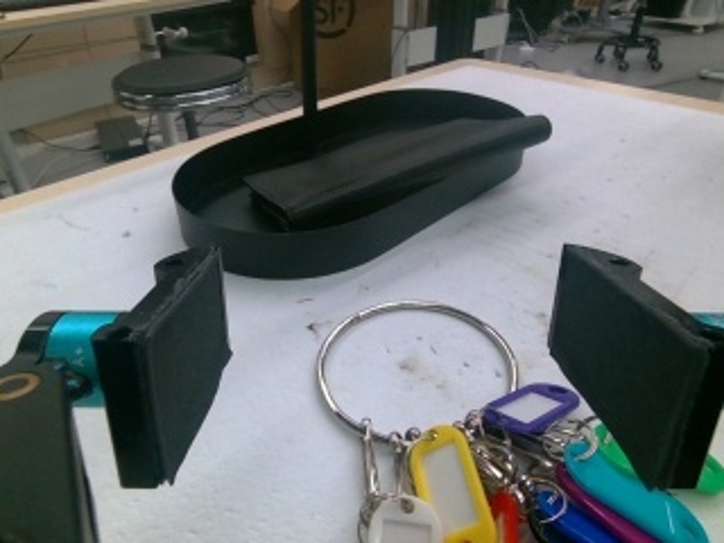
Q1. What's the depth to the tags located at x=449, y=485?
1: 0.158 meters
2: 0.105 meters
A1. 1

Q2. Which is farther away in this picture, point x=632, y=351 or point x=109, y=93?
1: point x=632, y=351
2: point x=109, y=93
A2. 2

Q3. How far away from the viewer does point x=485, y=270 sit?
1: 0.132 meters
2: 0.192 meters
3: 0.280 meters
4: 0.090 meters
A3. 3

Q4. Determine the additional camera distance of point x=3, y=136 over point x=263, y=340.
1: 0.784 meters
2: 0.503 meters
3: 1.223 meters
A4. 3

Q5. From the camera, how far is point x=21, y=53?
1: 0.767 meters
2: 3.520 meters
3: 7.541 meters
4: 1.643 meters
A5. 4

